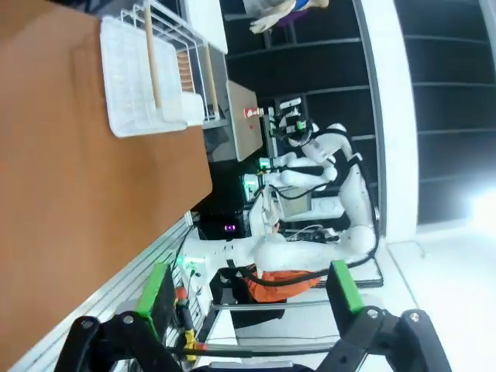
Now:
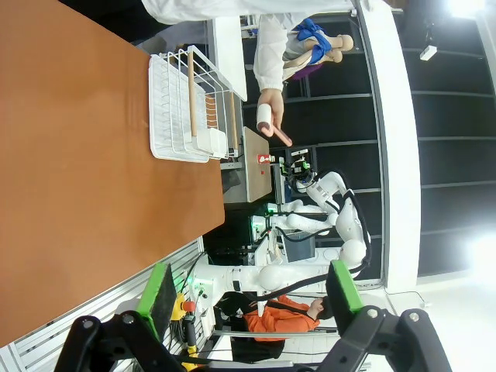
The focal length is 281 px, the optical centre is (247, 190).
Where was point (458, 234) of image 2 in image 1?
[457, 182]
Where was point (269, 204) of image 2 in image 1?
[261, 159]
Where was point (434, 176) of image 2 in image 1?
[430, 122]
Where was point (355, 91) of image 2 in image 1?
[343, 35]
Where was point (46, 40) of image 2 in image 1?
out of view
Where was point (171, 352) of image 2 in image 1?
[168, 342]
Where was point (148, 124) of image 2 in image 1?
[104, 99]
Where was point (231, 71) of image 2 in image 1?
[206, 23]
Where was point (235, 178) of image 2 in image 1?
[222, 134]
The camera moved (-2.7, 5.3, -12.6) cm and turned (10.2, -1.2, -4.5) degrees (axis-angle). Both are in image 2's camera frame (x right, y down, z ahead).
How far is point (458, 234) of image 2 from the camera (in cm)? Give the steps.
Match in image 1: (457, 182)
Lens distortion: too large to triangulate
Depth ≈ 369.3 cm
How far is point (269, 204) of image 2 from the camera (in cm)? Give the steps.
Match in image 1: (261, 159)
Lens distortion: small
Without the rotation = (261, 159) rotated by (-10.2, 1.2, 4.5) degrees = (267, 211)
Disparity in y = 211 - 204 = 7 px, too small to triangulate
Depth ≈ 259.0 cm
